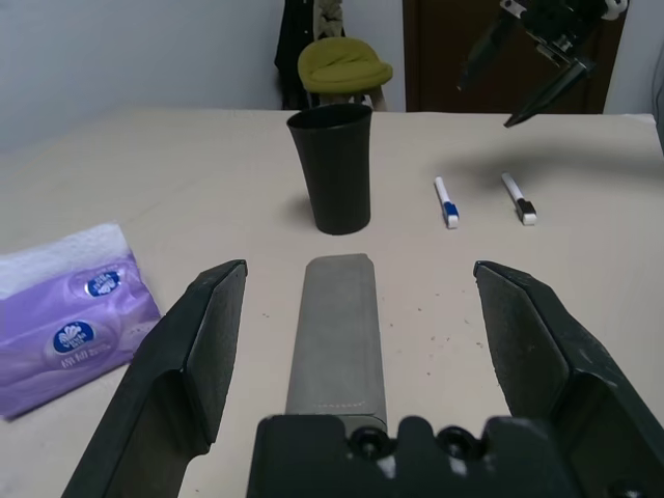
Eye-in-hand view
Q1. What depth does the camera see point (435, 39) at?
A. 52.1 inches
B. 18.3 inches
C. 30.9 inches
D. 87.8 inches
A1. D

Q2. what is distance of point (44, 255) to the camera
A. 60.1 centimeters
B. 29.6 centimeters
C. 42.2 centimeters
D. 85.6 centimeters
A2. B

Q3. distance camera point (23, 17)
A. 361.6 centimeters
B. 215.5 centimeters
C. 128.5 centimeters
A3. C

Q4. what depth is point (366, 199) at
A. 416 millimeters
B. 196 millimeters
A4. A

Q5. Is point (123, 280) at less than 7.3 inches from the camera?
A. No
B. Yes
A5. A

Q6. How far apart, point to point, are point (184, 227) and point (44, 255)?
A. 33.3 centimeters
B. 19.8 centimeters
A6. B

